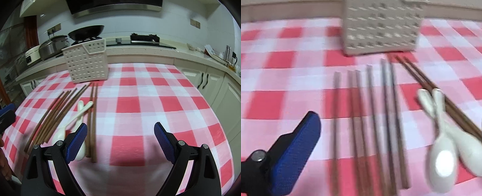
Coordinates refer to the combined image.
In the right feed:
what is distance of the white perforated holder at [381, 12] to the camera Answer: I'd say 31.3 cm.
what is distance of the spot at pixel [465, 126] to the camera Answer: I'd say 24.0 cm.
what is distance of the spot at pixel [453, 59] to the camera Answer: I'd say 36.8 cm.
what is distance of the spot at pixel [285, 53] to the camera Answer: I'd say 36.6 cm.
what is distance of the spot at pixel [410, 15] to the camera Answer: I'd say 32.9 cm.
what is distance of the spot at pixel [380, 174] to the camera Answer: I'd say 19.9 cm.
